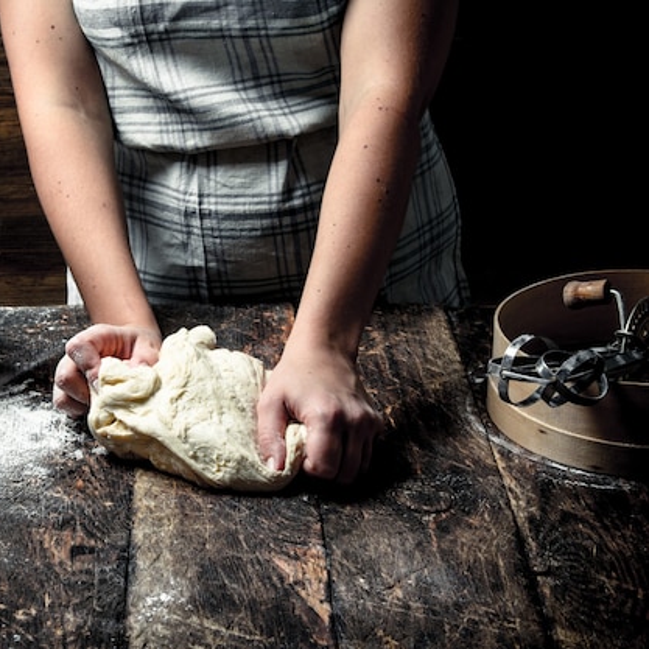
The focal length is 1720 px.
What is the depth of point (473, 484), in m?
1.65
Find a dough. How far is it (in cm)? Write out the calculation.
Location: (192, 414)
Edges: (98, 378), (302, 458)
Size in pixels = sqrt((302 - 98)^2 + (458 - 378)^2) = 219 px
Actual size: about 21.4 cm
Depth = focal length * actual size / size in pixels = 1720 * 21.4 / 219 = 168.1 cm
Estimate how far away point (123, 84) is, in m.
2.09
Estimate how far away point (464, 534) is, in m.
1.57
